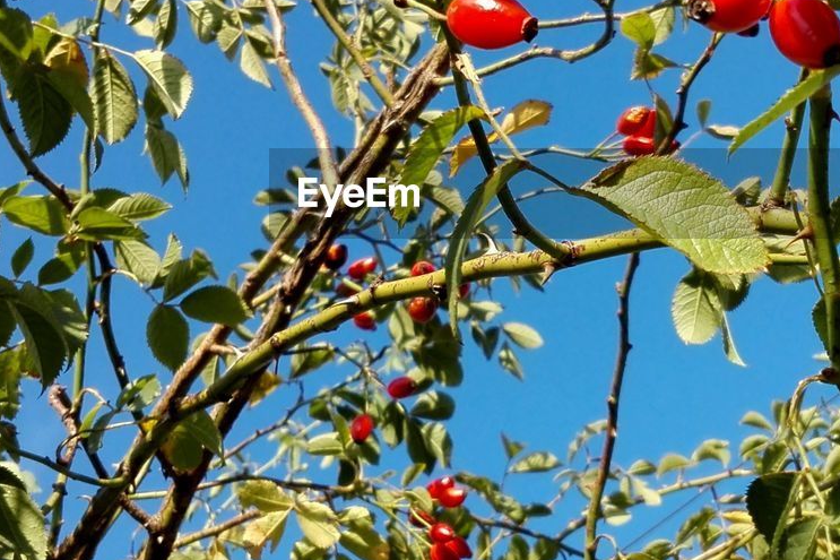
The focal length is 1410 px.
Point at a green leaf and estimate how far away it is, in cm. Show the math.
Pixel: (683, 212)
Endpoints: (604, 170), (767, 258)
Span in pixels = sqrt((767 - 604)^2 + (258 - 170)^2) = 185 px
Real span: about 2.8 cm
Depth = focal length * real span / span in pixels = 1410 * 2.8 / 185 = 21.3 cm
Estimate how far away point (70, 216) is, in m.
0.312
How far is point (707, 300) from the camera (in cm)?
31.5
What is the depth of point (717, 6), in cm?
21.8
